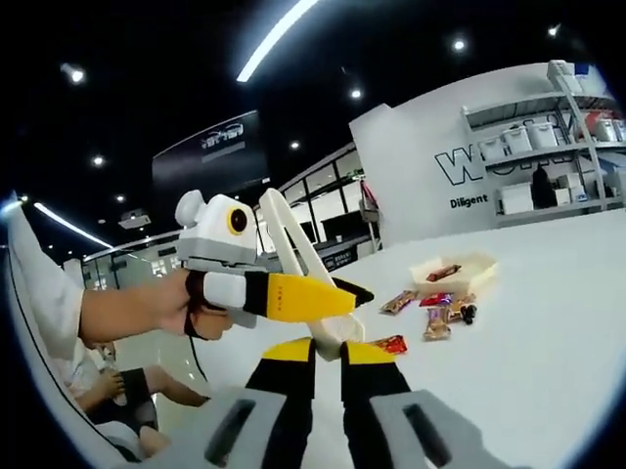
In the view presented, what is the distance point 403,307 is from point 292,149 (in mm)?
4013

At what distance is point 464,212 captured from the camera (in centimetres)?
211.7

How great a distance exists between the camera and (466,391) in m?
0.121

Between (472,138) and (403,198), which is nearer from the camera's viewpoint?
(472,138)

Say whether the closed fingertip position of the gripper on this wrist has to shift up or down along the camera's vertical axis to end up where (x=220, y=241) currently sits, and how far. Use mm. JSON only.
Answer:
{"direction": "up", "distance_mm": 60}

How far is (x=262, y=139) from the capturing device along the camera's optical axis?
0.744 m

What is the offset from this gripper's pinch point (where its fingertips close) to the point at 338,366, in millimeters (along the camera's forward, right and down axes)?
(107, 8, 99)

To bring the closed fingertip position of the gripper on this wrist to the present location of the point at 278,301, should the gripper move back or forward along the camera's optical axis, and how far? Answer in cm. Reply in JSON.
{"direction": "back", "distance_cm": 2.1}

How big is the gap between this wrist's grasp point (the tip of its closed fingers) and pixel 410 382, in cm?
12.4

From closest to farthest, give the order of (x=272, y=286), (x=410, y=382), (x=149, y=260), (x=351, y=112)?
(x=272, y=286), (x=410, y=382), (x=351, y=112), (x=149, y=260)

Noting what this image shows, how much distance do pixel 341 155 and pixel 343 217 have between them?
4.566 ft

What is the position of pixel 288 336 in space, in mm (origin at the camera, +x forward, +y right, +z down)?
(359, -67, 168)

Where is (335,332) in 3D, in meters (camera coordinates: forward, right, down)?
(0.109, 0.007, 0.048)

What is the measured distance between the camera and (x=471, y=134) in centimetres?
136.5

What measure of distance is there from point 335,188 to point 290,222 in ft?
13.156

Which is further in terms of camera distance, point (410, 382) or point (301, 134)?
point (301, 134)

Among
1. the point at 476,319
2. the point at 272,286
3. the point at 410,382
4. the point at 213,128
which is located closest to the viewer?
the point at 272,286

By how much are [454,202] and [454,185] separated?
224 millimetres

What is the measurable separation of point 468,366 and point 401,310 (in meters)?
0.198

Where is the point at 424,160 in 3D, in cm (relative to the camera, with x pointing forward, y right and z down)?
(229.6, 131.6, -112.9)

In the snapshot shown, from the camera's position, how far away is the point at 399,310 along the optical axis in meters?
0.346

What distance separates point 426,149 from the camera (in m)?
2.241

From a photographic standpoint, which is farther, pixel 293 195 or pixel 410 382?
pixel 293 195

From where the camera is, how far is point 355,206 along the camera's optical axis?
147.16 inches

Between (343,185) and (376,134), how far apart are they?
134.4 centimetres

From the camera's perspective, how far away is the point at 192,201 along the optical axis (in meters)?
0.162

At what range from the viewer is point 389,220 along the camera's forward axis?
2.780m
